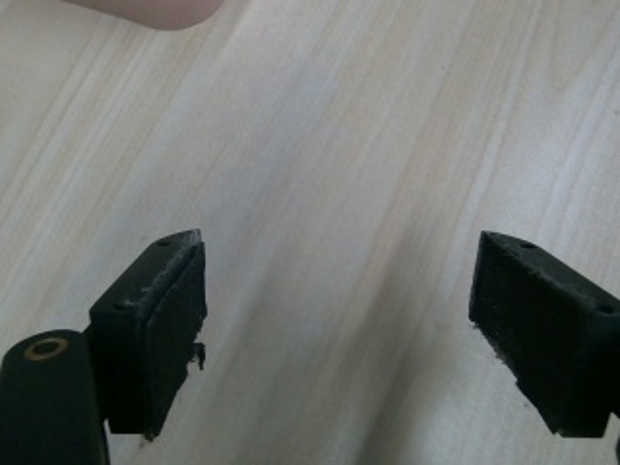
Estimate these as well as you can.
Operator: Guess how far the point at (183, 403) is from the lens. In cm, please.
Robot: Looks like 12.3 cm.
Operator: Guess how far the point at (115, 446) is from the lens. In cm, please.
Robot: Looks like 10.4 cm.
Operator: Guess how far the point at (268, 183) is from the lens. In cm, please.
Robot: Looks like 13.7 cm.
